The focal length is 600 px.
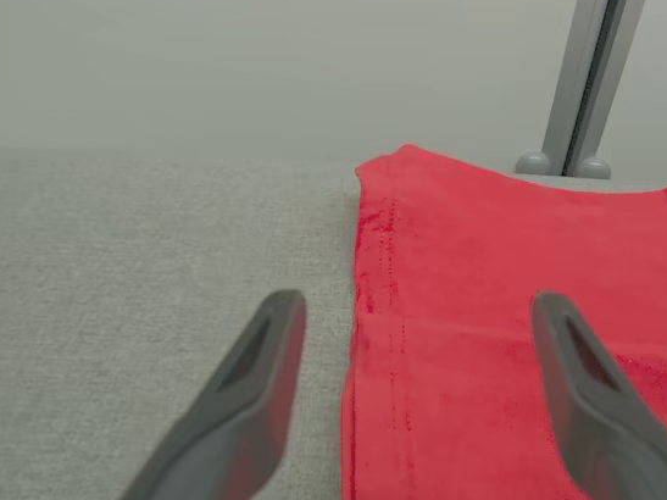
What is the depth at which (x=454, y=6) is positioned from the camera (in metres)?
0.586

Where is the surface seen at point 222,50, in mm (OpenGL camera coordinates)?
(-113, 207, -657)

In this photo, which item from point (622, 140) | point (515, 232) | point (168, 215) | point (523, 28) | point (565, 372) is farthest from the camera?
point (622, 140)

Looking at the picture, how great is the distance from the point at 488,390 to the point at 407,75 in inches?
19.47

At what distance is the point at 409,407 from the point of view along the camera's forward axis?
19.4 cm

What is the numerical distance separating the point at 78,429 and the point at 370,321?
0.103 meters

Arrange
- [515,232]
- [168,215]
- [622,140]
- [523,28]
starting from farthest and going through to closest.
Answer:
[622,140] → [523,28] → [168,215] → [515,232]

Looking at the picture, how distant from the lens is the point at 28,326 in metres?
0.256

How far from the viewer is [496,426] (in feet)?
0.624

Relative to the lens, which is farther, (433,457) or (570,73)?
(570,73)

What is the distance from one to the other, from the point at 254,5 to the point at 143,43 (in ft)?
0.426

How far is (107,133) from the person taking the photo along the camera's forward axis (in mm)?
740

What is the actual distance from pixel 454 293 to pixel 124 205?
7.43 inches

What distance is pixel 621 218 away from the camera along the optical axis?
310 millimetres

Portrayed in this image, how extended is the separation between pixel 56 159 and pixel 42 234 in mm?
112

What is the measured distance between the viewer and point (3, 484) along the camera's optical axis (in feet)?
0.641

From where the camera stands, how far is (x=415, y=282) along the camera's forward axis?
0.257 meters

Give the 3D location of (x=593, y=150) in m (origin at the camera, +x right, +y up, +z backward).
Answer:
(0.297, 0.115, -0.654)

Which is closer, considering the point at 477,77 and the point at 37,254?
the point at 37,254

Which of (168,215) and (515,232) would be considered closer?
(515,232)

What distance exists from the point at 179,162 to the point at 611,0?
45.3 centimetres

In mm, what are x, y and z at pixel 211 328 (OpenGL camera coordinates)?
(-47, -32, -248)

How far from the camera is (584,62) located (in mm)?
598
